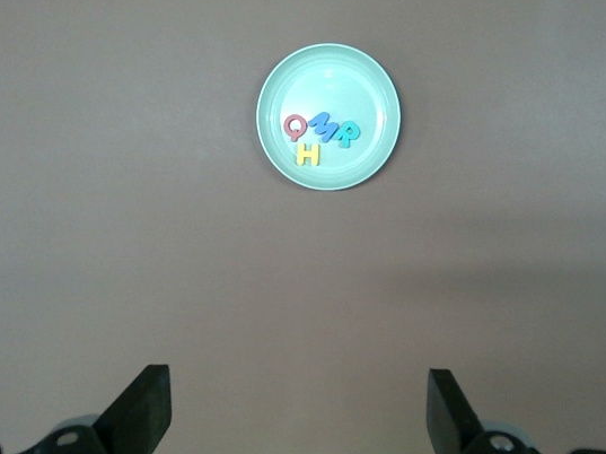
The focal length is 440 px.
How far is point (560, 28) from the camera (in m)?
0.598
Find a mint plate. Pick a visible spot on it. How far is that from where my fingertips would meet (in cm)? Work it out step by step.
Where the fingertips would meet: at (299, 390), depth ≈ 16.4 cm
Mint plate: at (335, 72), depth ≈ 61.4 cm
Ahead = object depth − fingertip depth = 61.4 − 16.4 = 45.0 cm
Right of the fingertips ≈ 2.2 cm
Down from the fingertips ≈ -27.6 cm
Total distance = √(ahead² + right² + down²) = √(45.0² + 2.2² + (-27.6)²) = 52.8 cm
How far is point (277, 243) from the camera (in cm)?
66.2
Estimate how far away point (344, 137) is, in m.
0.627
